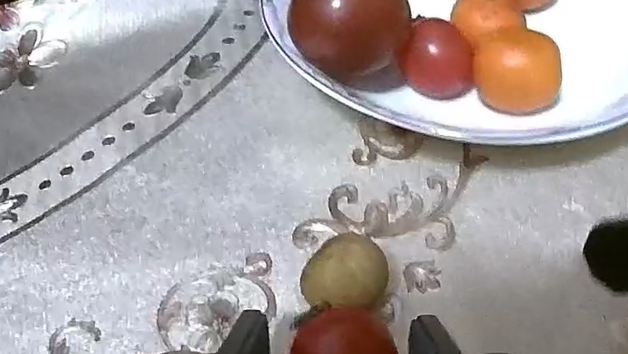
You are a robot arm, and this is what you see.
> Any idea how wide the small red tomato @ (437,57) is? Answer in a sentence.
The real width of the small red tomato @ (437,57) is roughly 1.0 inches.
> How far from the camera would you say the large dark red tomato @ (350,20) is? Answer in a sentence.
The large dark red tomato @ (350,20) appears at a camera distance of 7.9 inches.
> Check which of the tan round fruit @ (343,270) and the small red tomato @ (437,57) is farther from the camera. Answer in a sentence.
In this photo, of the tan round fruit @ (343,270) and the small red tomato @ (437,57), the more distant one is the small red tomato.
> How far does the patterned beige cloth @ (42,189) lie from the point of view of this shot? Answer in a sentence.
In this image, the depth of the patterned beige cloth @ (42,189) is roughly 8.7 inches.
